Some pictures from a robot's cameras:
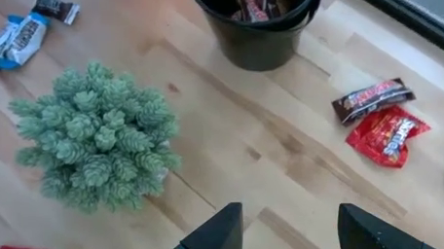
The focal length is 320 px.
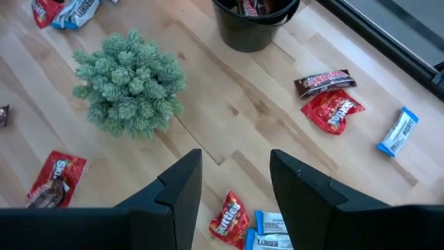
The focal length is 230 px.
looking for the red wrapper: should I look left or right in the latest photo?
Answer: right
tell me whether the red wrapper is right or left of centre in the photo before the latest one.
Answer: right
